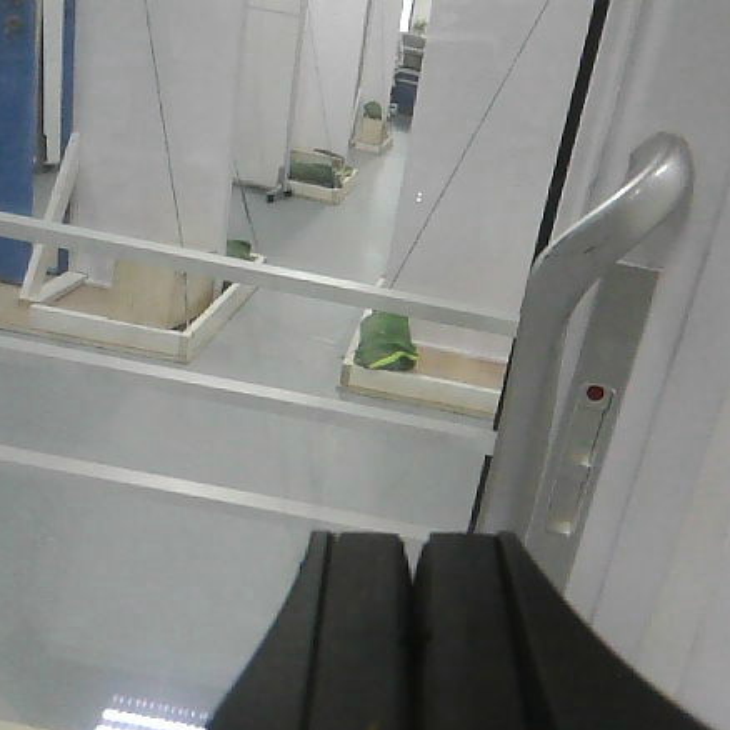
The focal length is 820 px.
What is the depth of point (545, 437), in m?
0.379
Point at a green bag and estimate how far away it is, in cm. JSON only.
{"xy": [389, 347], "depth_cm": 43.1}
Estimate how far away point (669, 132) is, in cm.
37.2
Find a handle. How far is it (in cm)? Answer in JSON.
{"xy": [599, 267], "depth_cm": 35.0}
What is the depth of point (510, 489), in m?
0.384
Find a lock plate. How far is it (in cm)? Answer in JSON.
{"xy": [589, 452], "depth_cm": 42.6}
